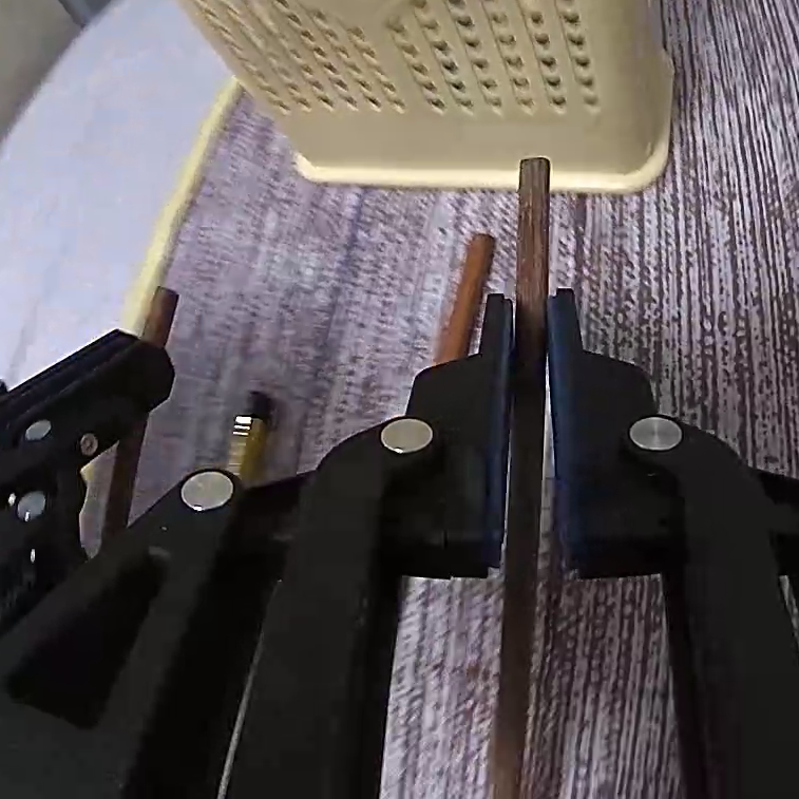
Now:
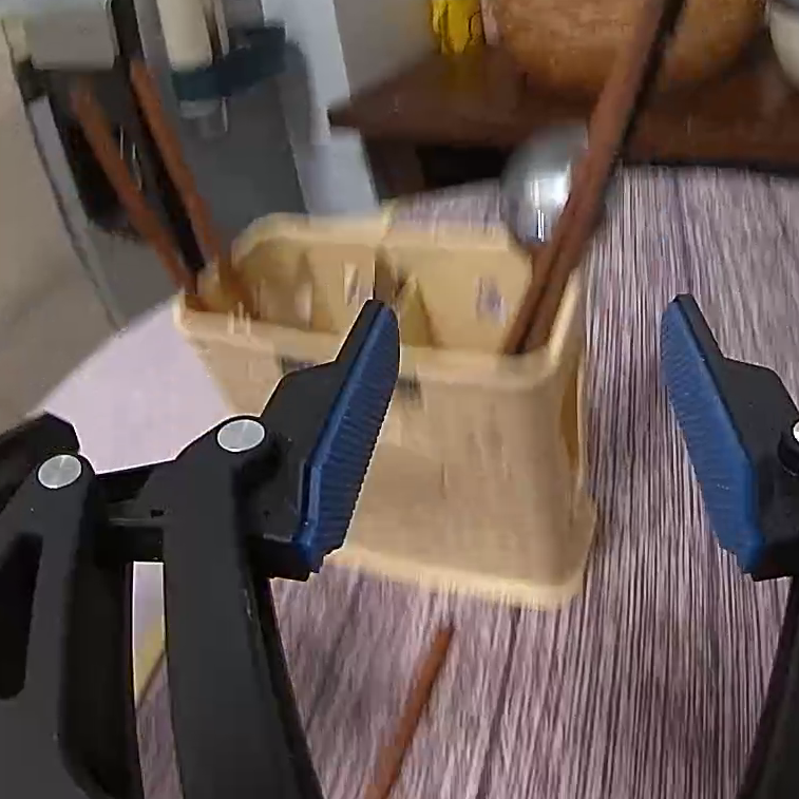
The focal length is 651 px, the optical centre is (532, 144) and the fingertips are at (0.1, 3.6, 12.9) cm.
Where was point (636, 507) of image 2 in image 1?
[725, 54]
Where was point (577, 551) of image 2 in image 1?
[657, 113]
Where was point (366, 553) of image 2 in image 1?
[366, 168]
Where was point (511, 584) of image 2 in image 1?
[570, 167]
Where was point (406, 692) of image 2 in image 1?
[433, 349]
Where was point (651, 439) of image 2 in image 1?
out of view
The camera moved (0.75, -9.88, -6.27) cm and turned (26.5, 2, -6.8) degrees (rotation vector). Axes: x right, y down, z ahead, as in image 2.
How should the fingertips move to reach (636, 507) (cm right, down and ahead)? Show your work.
In image 1: (725, 54)
Lens distortion: too large to triangulate
Estimated depth ≈ 27.8 cm
Right of the camera ≈ 5.1 cm
Down from the camera ≈ 17.6 cm
Offset = (right, down, depth) - fingertips = (5.1, 17.6, 27.8) - (0.1, 3.6, 12.9) = (5.0, 14.0, 14.9) cm
Is that point where the fingertips would close? no
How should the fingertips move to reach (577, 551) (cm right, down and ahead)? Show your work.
In image 1: (657, 113)
Lens distortion: too large to triangulate
Estimated depth ≈ 24.4 cm
Right of the camera ≈ 2.0 cm
Down from the camera ≈ 17.8 cm
Offset = (right, down, depth) - fingertips = (2.0, 17.8, 24.4) - (0.1, 3.6, 12.9) = (1.9, 14.2, 11.5) cm
Is that point where the fingertips would close? no
